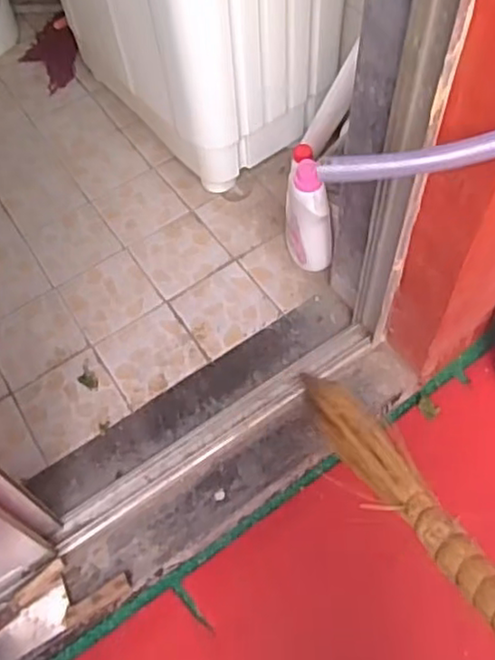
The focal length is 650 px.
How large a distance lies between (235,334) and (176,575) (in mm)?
532

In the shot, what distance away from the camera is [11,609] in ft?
4.37

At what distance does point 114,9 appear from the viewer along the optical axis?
1500 mm

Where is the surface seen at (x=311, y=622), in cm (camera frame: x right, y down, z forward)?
(12.5, 56.4, 138.8)

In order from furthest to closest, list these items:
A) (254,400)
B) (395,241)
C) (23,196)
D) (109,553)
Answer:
(23,196), (254,400), (109,553), (395,241)

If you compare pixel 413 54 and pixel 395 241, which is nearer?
pixel 413 54

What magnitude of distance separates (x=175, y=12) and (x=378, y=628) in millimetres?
1293

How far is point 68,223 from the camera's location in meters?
1.83

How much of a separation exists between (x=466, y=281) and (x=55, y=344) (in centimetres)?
97.3

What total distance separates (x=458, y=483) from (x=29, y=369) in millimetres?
1029

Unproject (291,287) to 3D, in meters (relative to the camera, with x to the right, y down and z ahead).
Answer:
(0.112, -0.113, 1.667)

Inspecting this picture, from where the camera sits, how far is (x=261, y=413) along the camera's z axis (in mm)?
1480

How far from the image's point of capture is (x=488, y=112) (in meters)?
0.83

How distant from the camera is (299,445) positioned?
1455mm

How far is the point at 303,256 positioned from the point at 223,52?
0.53 meters

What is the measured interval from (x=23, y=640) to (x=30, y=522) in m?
0.24

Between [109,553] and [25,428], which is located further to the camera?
[25,428]

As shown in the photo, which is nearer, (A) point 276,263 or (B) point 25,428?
(B) point 25,428

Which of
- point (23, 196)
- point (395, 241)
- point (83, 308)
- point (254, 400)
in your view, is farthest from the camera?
point (23, 196)

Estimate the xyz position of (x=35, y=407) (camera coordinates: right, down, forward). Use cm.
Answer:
(-49.0, 17.3, 154.5)

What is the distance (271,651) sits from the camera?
1.37 metres

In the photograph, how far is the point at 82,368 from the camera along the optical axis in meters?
1.58

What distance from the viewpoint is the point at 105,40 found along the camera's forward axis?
1.71 m
